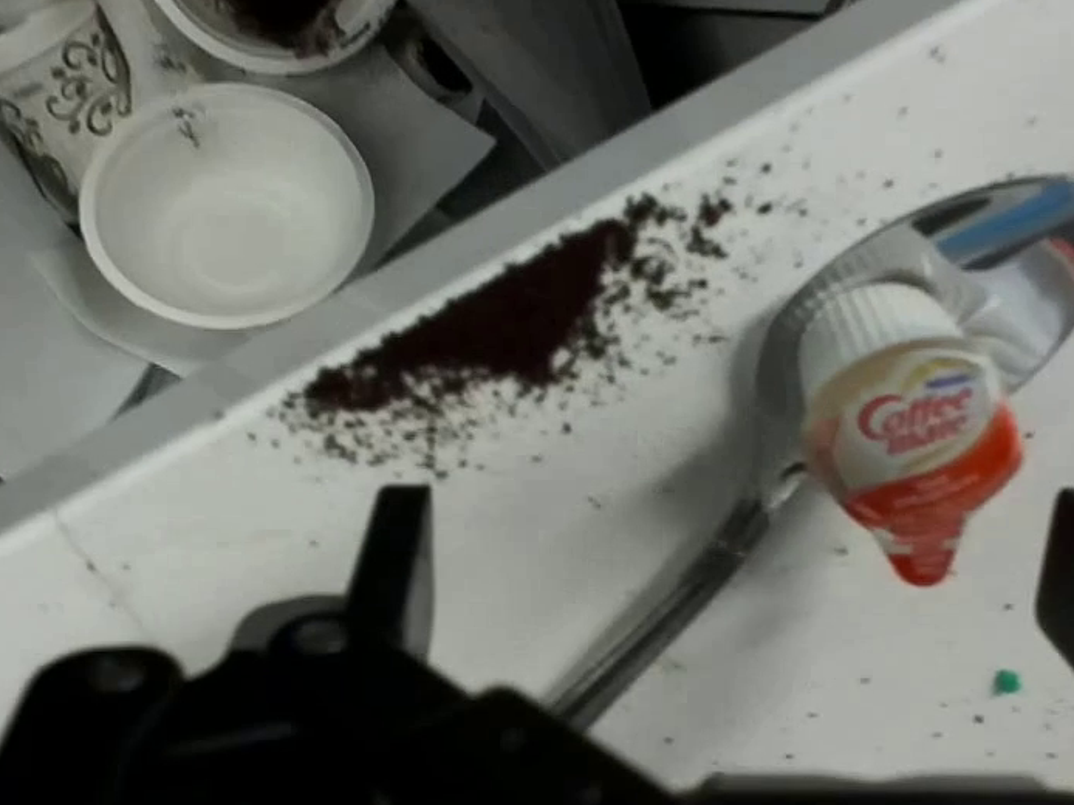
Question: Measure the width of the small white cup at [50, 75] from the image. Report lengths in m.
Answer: approximately 0.078 meters

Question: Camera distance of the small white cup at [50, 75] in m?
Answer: approximately 0.632 meters

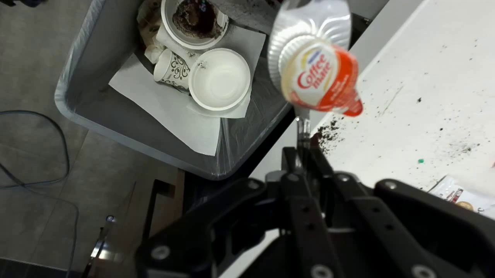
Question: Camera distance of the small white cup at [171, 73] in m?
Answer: approximately 0.715 meters

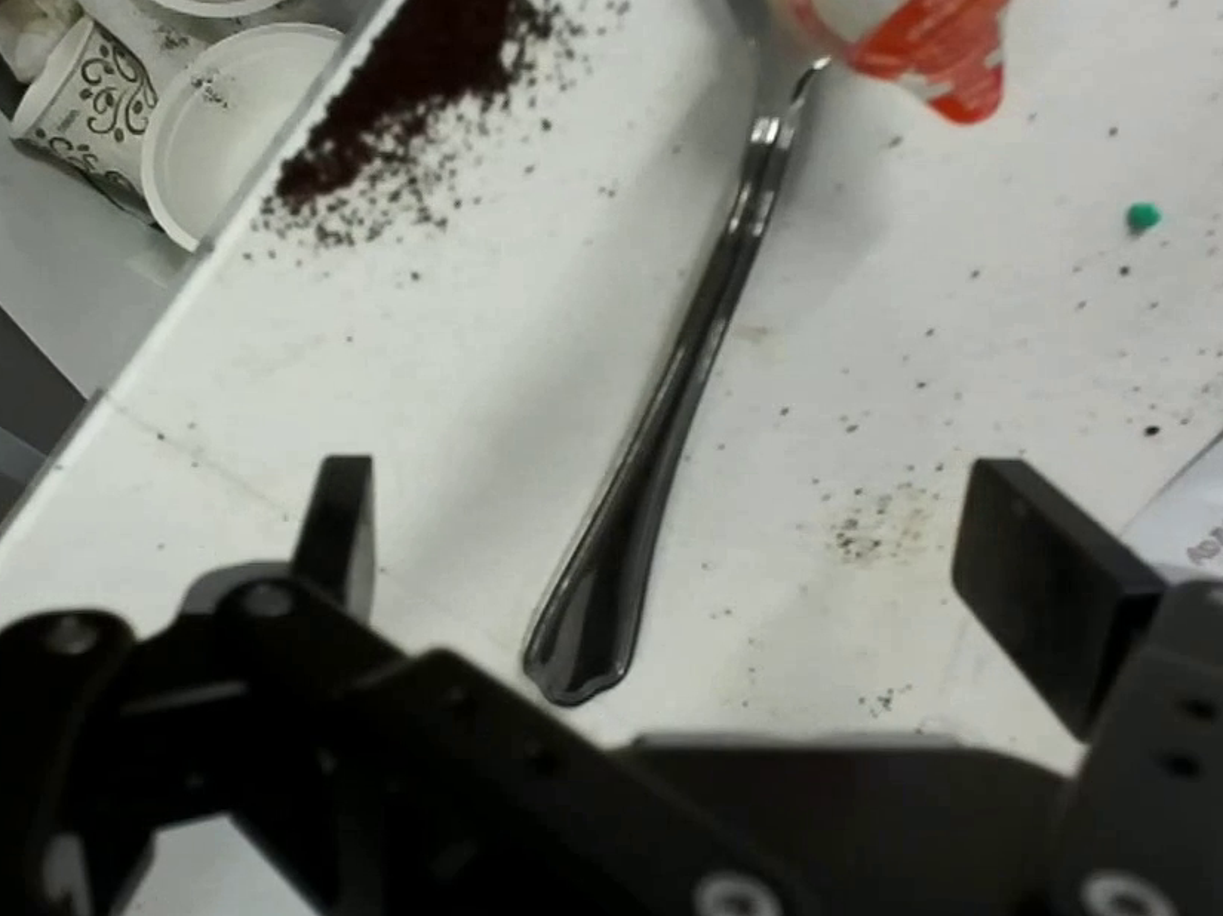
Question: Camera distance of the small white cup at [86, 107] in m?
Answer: approximately 0.649 meters

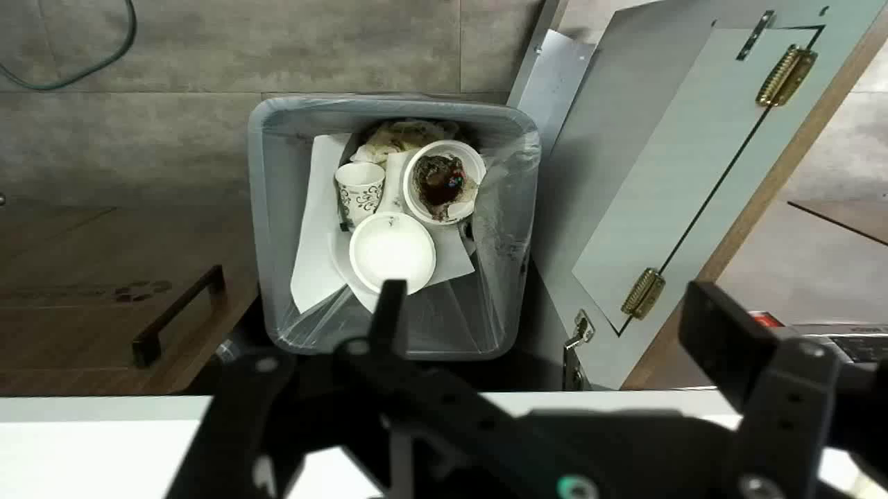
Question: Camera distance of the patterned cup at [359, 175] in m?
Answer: approximately 0.907 meters

